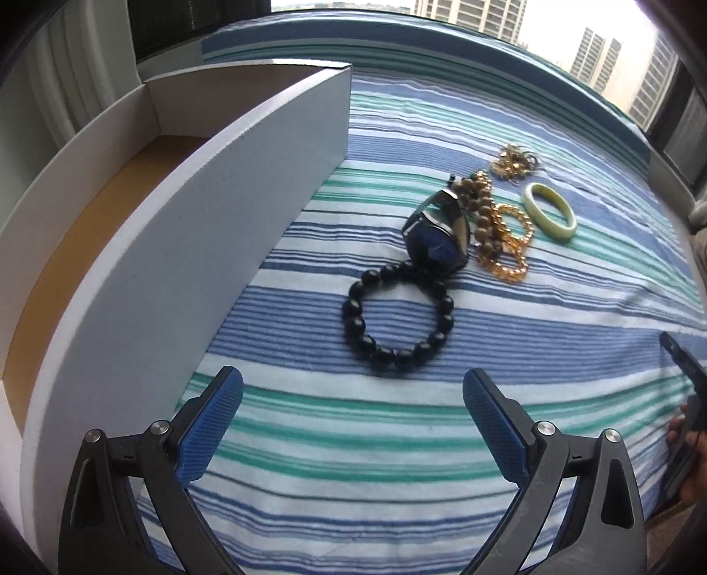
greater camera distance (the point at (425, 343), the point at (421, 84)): point at (421, 84)
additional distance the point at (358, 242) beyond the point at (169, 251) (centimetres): 10
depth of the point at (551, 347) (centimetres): 17
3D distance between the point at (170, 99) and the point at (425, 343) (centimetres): 37
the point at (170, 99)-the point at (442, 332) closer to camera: point at (442, 332)
